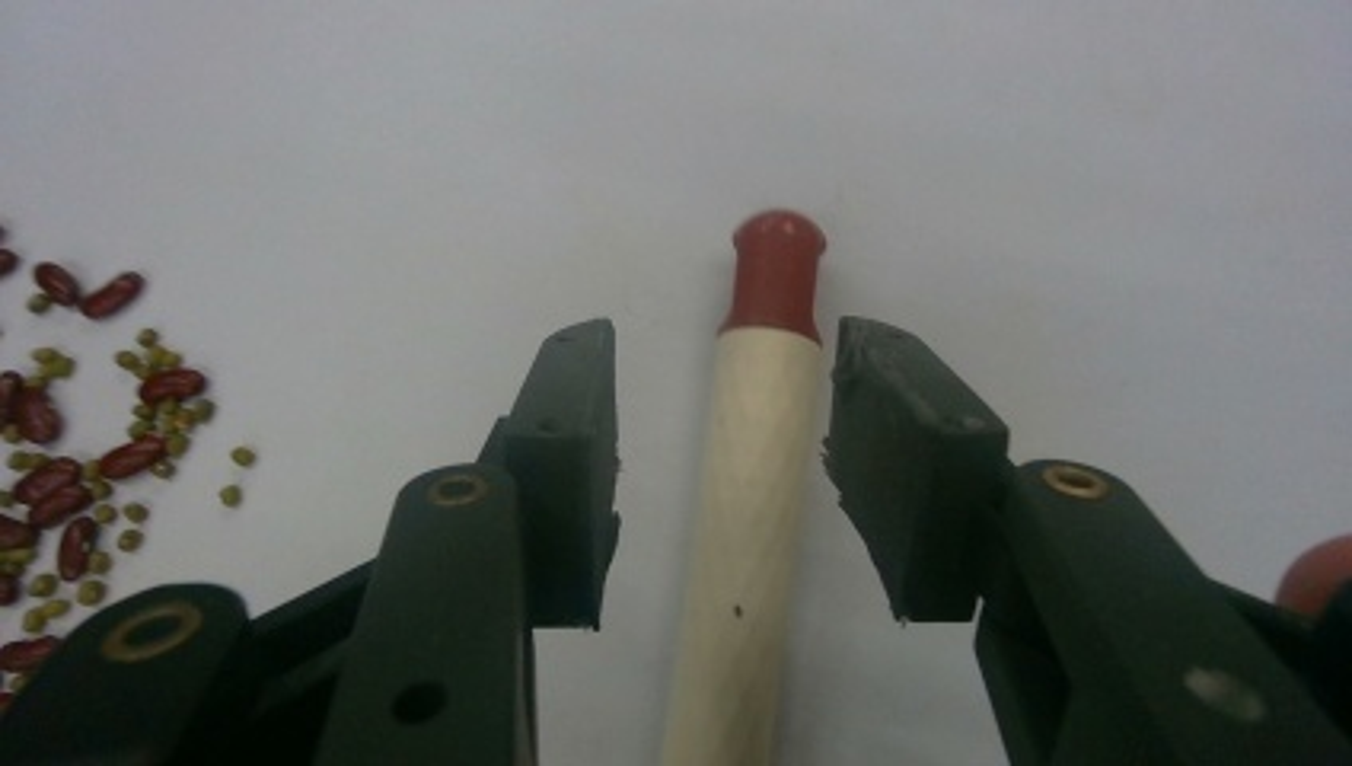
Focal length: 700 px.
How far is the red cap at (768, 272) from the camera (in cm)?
15.7
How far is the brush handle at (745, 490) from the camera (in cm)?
14.3
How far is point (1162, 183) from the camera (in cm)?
16.7
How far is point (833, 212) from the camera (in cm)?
17.3
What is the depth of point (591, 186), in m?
0.18
